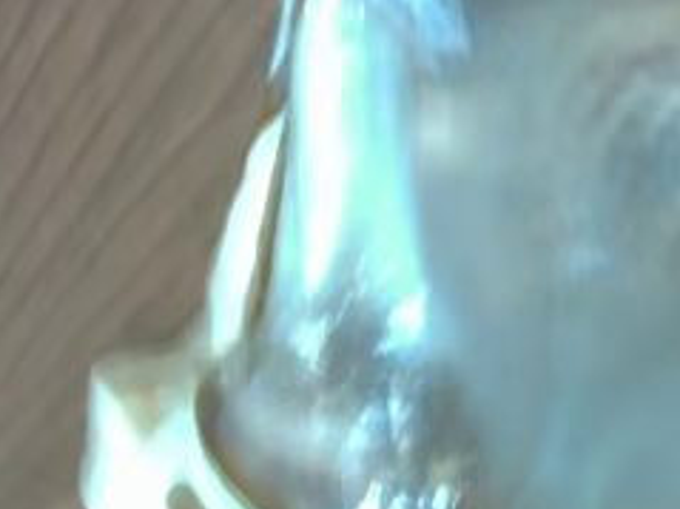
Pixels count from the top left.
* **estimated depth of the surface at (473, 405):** 13.6cm
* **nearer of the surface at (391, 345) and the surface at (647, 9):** The surface at (647, 9)
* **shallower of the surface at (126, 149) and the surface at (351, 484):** The surface at (351, 484)
